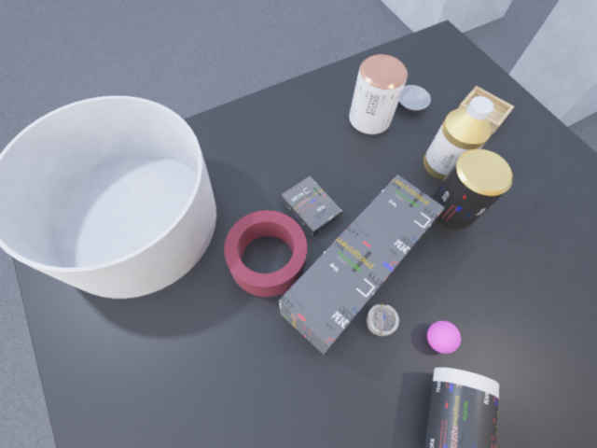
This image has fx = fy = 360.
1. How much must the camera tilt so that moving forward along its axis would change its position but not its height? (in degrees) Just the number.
64
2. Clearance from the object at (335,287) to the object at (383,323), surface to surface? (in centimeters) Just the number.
1.0
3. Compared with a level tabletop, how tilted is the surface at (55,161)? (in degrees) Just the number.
88
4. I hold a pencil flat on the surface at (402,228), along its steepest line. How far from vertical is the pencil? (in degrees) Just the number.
90
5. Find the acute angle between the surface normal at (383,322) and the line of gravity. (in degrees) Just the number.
0
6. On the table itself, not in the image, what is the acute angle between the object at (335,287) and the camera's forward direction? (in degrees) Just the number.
39
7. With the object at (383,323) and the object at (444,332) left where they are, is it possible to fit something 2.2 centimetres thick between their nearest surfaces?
yes
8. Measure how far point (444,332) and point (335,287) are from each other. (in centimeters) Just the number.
15.1
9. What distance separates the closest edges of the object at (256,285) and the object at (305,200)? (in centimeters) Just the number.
2.0
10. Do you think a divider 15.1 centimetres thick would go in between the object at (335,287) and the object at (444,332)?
no
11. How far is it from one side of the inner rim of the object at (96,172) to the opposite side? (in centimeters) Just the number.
24.2
